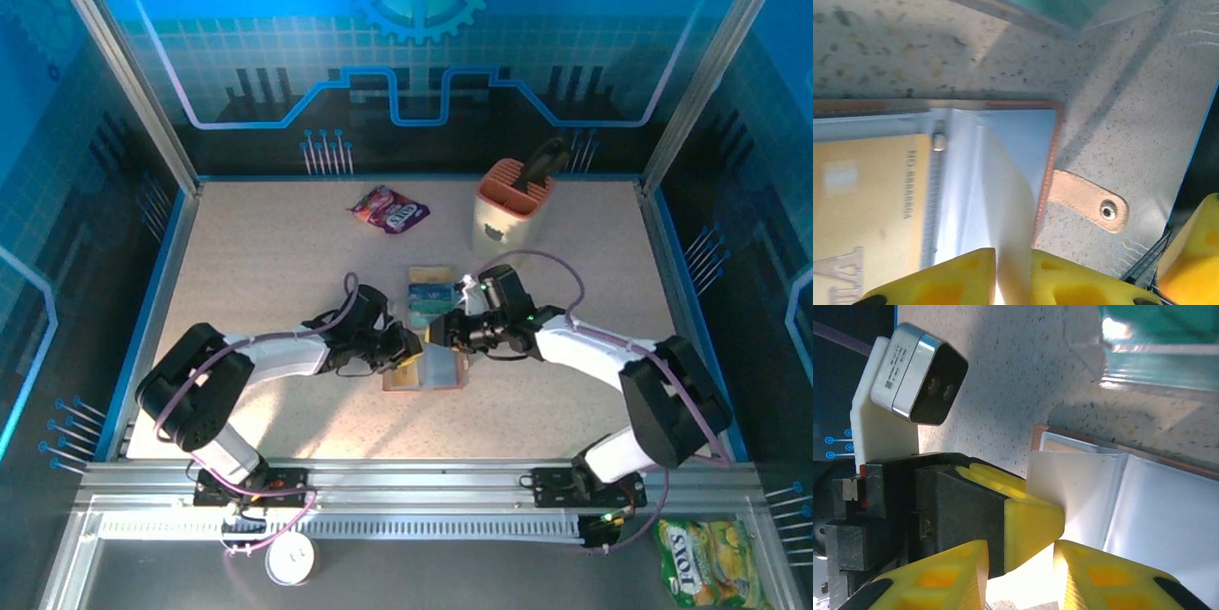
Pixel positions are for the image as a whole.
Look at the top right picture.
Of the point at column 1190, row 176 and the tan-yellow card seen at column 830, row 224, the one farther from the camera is the point at column 1190, row 176.
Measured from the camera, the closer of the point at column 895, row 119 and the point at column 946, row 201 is the point at column 895, row 119.
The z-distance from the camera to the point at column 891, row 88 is 0.096 metres.
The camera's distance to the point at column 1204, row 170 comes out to 0.579 metres.
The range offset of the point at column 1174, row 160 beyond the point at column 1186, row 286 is 0.366 metres.
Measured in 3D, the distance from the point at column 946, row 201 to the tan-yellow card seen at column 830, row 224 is 0.042 metres.
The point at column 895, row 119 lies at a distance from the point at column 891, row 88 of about 0.013 metres.
